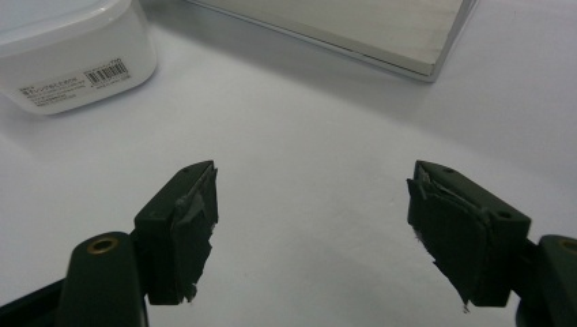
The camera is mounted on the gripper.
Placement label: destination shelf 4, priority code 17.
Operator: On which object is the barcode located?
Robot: On the white plastic container
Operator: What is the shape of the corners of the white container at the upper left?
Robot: The corners of the white container are rounded.
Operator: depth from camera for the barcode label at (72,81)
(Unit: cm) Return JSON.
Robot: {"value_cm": 20.3}
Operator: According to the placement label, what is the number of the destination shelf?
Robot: The destination shelf is number 4.
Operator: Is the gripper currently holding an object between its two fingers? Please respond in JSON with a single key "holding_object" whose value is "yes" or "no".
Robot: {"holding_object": "no"}
